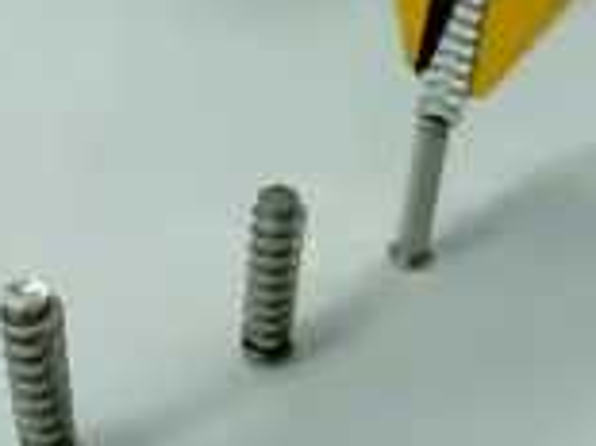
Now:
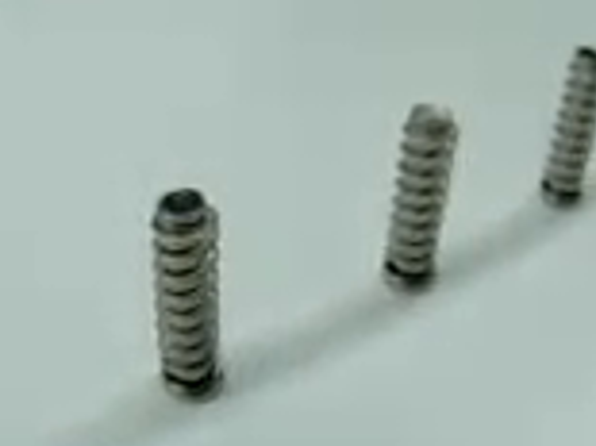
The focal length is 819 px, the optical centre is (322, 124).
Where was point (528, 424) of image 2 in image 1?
out of view
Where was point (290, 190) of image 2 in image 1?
[161, 255]
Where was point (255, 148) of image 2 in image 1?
[129, 214]
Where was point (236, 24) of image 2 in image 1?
[115, 85]
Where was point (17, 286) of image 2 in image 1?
out of view
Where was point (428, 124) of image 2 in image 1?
[286, 197]
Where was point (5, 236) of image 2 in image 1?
out of view
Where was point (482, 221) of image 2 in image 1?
[350, 284]
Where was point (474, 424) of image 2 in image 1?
out of view
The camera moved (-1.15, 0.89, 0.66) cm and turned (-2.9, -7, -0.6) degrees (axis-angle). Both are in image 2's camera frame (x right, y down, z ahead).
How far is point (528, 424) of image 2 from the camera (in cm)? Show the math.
Match in image 1: out of view, so can't triangulate
Depth: about 20.2 cm
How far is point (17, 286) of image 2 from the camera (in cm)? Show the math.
Match in image 1: out of view, so can't triangulate
Depth: about 23.8 cm
